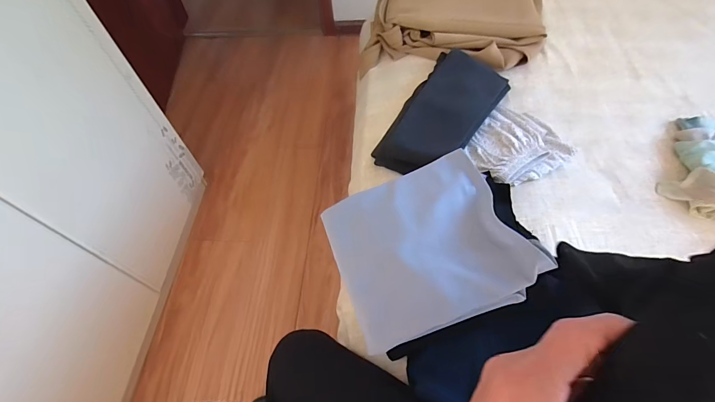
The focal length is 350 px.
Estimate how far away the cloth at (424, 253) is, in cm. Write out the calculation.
Opposite edges: (362, 330), (552, 257)
Real size ≈ 31.7 cm
Apparent size = √((552 - 362)² + (330 - 257)²) = 204 px
Distance = focal length · real size / apparent size = 350 · 31.7 / 204 = 54.4 cm
